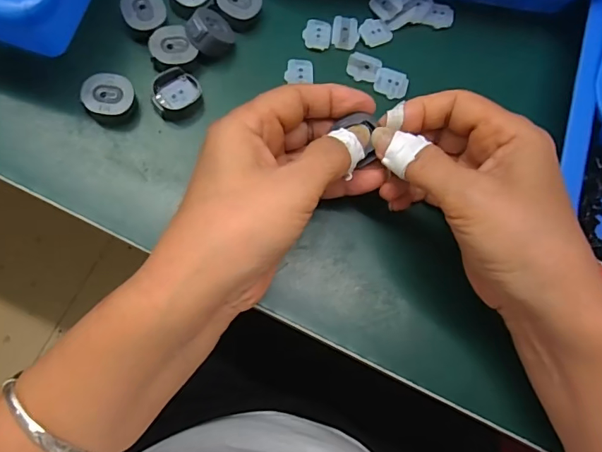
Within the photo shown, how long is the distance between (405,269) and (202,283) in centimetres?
13.7

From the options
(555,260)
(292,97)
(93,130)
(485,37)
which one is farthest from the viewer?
(485,37)

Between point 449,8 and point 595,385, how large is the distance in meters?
0.247

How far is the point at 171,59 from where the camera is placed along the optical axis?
0.904 feet

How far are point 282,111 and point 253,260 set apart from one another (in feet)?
0.256

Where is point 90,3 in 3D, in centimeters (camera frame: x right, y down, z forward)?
(-12.9, -13.7, 28.7)

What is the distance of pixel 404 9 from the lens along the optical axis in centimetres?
31.2

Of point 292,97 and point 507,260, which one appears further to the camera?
point 292,97

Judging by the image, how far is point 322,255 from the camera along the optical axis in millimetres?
276

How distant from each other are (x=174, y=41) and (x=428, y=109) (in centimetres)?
15.4

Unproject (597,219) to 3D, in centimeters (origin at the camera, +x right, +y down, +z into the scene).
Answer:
(19.0, -0.4, 30.1)

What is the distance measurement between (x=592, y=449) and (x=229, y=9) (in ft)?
1.023

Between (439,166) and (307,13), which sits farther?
(307,13)

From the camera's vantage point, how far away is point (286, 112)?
23.2 cm

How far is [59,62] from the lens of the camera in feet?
0.914

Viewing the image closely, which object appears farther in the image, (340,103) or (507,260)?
(340,103)

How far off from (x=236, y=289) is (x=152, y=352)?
0.147ft

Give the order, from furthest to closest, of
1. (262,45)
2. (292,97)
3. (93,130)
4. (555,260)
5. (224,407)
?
(224,407) → (262,45) → (93,130) → (292,97) → (555,260)

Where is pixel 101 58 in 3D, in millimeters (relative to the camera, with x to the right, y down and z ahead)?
(-121, -101, 284)

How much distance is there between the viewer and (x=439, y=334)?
0.275 metres

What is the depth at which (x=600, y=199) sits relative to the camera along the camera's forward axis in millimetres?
305

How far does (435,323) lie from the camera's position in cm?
27.7

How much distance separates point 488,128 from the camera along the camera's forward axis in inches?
9.10
